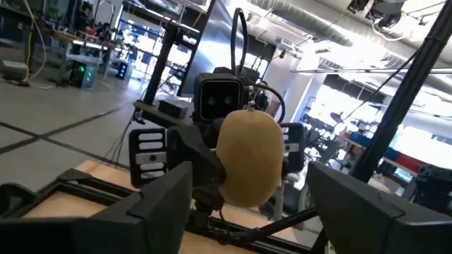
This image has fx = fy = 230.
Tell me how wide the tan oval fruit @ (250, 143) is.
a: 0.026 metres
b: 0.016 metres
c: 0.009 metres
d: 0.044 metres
d

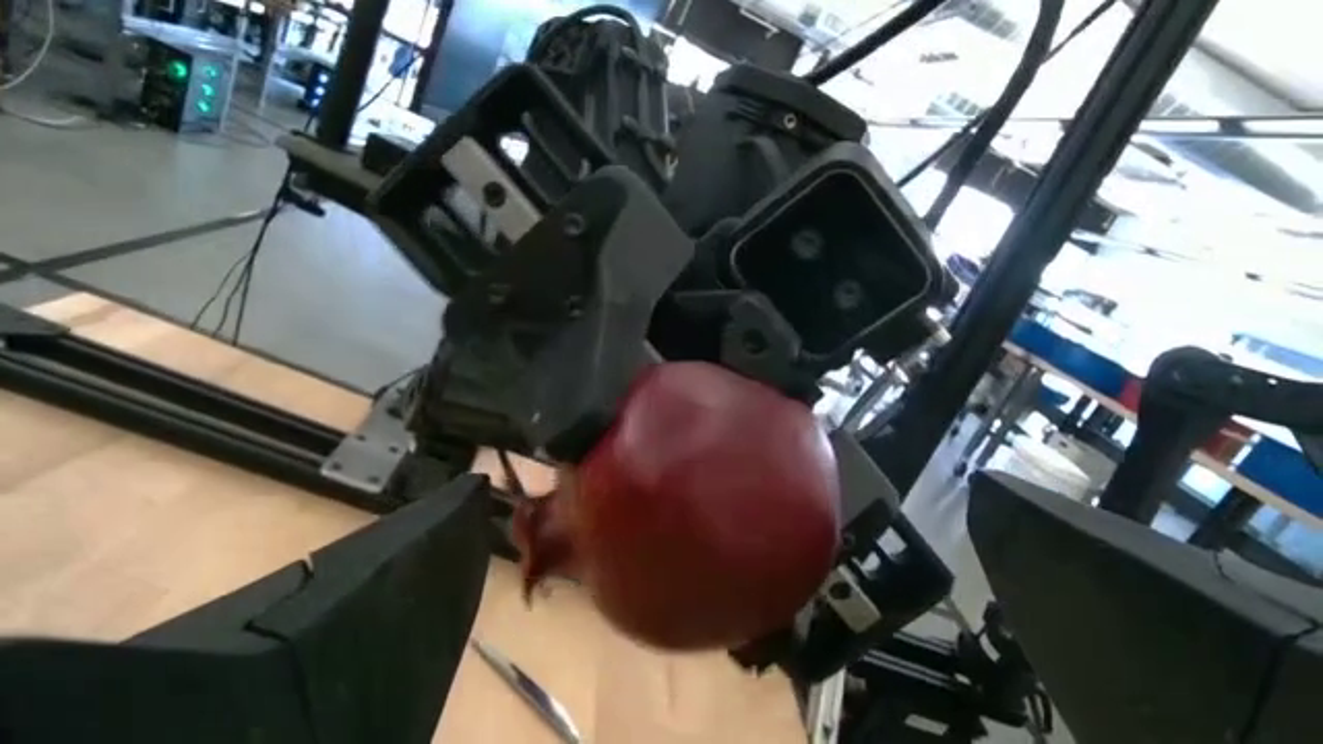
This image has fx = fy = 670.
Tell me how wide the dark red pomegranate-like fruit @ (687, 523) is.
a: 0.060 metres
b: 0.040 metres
b

